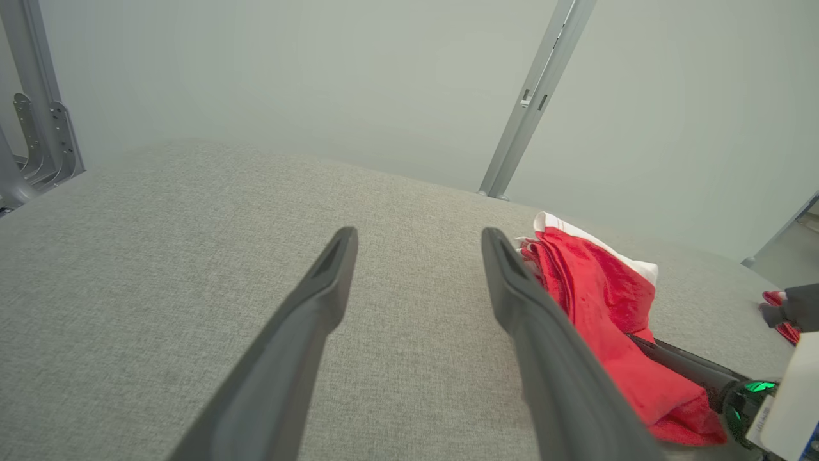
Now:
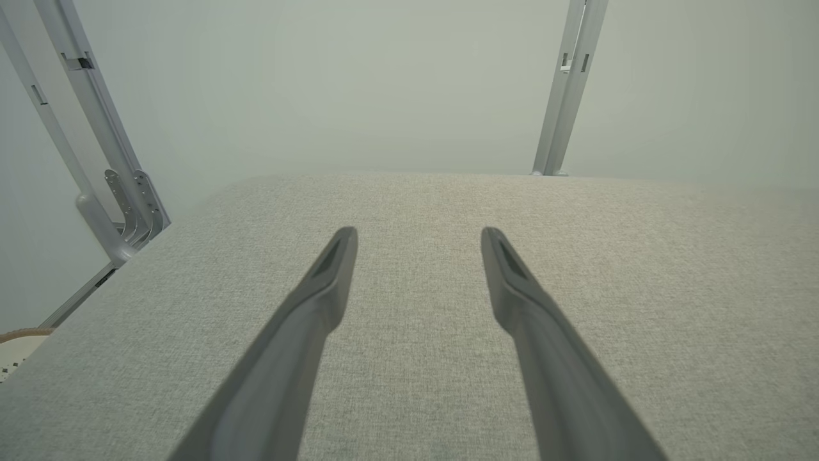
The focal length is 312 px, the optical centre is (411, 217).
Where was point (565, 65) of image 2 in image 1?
[525, 100]
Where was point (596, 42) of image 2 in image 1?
[553, 86]
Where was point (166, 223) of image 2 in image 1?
[79, 167]
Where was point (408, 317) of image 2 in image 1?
hidden
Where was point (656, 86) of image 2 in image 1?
[595, 138]
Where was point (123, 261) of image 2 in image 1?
[19, 201]
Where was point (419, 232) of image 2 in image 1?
[363, 227]
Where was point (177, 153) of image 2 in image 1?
[108, 92]
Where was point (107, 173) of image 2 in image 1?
[18, 97]
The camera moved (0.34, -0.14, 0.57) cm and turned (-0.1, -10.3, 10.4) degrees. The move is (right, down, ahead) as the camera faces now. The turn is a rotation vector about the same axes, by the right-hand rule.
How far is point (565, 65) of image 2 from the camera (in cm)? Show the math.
In image 1: (525, 100)
Lens distortion: small
Without the rotation = (525, 100) rotated by (0.1, 10.3, -10.4) degrees = (568, 64)
Parallax in x = 568 - 565 = 3 px, too small to triangulate
Depth ~ 64.3 cm
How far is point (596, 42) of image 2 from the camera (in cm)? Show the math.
In image 1: (553, 86)
Lens distortion: small
Without the rotation = (553, 86) rotated by (0.1, 10.3, -10.4) degrees = (597, 41)
Parallax in x = 597 - 596 = 1 px, too small to triangulate
Depth ~ 62.1 cm
